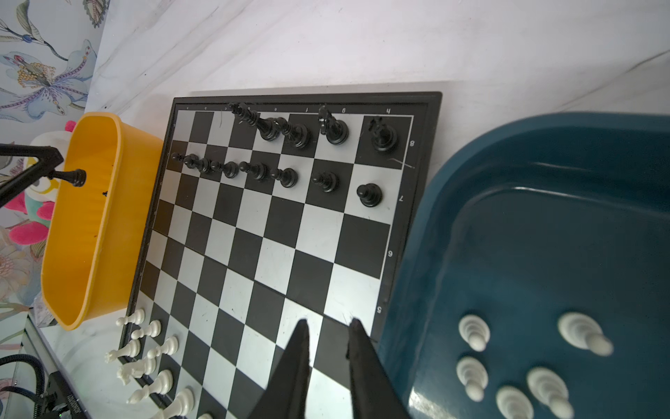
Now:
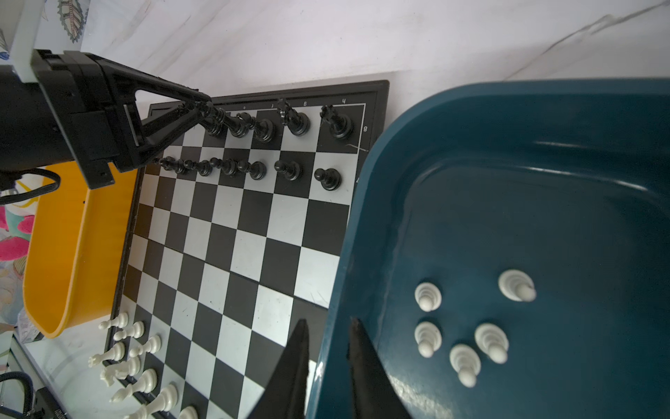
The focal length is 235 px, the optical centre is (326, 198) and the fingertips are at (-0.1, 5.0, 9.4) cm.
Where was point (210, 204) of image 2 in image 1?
[235, 208]
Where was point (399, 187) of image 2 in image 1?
[448, 209]
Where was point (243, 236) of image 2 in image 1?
[270, 245]
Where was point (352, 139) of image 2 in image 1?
[396, 153]
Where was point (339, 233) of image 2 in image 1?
[377, 253]
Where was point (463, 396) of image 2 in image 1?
out of view
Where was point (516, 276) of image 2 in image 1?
[583, 321]
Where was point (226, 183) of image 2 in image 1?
[253, 188]
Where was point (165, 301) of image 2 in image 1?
[184, 302]
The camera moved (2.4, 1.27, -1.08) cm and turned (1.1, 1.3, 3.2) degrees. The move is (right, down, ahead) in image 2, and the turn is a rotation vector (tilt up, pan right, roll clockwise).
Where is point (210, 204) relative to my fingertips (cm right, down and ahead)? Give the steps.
In image 1: (235, 208)
Lens distortion: small
Corrected for the turn = (235, 208) rotated by (-1.1, -1.3, -3.2) degrees = (230, 218)
Disparity in x = 230 - 210 = 20 px
Pixels from centre = 230 - 326 = -96 px
Depth = (focal length * move right - pixels from centre * move ahead) / disparity = (235 * 2.4 - (-96) * (-1.08)) / 20 = (564 - 103.68) / 20 = 460.32 / 20 = 23.0 cm
Right of the camera = (x - centre x) * depth / focal length = (210 - 326) * 23.0 / 235 = -11.4 cm
Down from the camera = (y - centre y) * depth / focal length = (204 - 198) * 23.0 / 235 = 0.6 cm
Offset = (right, down, depth) - fingertips = (-11.4, 0.6, 23.0) - (-0.1, 5.0, 9.4) = (-11.3, -4.4, 13.6) cm
Would the fingertips close on that exact spot? no
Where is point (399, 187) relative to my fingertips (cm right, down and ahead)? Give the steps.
In image 1: (448, 209)
Lens distortion: small
Corrected for the turn = (448, 209) rotated by (-1.1, -1.3, -3.2) degrees = (442, 207)
Disparity in x = 442 - 399 = 43 px
Pixels from centre = 442 - 326 = 116 px
Depth = (focal length * move right - pixels from centre * move ahead) / disparity = (235 * 2.4 - 116 * (-1.08)) / 43 = (564 - (-125.28)) / 43 = 689.28 / 43 = 16.0 cm
Right of the camera = (x - centre x) * depth / focal length = (399 - 326) * 16.0 / 235 = 5.0 cm
Down from the camera = (y - centre y) * depth / focal length = (187 - 198) * 16.0 / 235 = -0.7 cm
Offset = (right, down, depth) - fingertips = (5.0, -0.7, 16.0) - (-0.1, 5.0, 9.4) = (5.1, -5.7, 6.6) cm
Would the fingertips close on that exact spot? no
